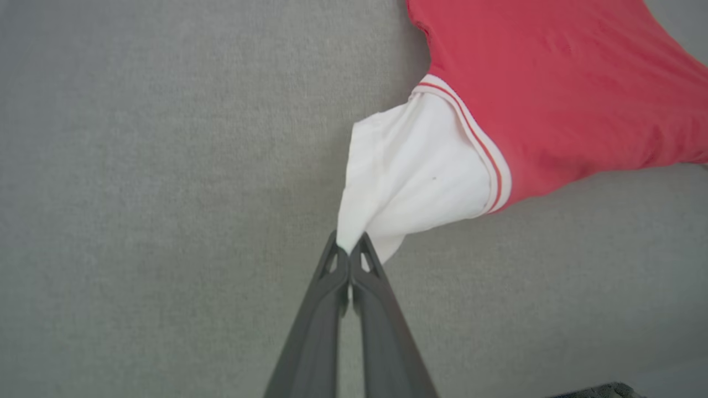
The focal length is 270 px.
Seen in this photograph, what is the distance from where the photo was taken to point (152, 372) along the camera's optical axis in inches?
6.81

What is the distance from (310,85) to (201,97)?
0.281 ft

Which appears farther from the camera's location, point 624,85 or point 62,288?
point 624,85

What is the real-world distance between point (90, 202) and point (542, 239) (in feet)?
1.121

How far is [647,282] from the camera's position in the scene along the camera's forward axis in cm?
21.6

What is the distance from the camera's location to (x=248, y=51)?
0.736 ft

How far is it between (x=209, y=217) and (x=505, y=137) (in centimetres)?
22.5

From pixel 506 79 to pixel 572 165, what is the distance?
0.086m

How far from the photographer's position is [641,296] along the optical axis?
0.699 ft

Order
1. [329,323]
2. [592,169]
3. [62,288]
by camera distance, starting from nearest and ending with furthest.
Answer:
[329,323]
[62,288]
[592,169]

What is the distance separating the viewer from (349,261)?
0.083 m

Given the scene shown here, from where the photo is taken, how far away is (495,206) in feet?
0.637

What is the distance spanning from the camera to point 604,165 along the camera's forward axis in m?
0.213

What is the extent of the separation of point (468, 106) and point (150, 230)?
250 mm

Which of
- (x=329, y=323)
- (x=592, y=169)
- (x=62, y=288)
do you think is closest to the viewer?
(x=329, y=323)

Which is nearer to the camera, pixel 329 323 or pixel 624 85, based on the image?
pixel 329 323

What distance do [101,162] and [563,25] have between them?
0.413m

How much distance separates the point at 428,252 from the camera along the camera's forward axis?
0.202 meters

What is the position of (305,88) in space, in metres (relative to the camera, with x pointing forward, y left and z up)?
(0.218, 0.037, 0.082)

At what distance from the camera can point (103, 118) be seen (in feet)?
0.668

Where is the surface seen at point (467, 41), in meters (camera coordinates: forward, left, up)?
(0.229, -0.098, 0.127)

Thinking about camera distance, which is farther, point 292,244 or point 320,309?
point 292,244

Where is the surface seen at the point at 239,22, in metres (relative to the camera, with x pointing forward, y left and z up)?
(0.233, 0.098, 0.146)
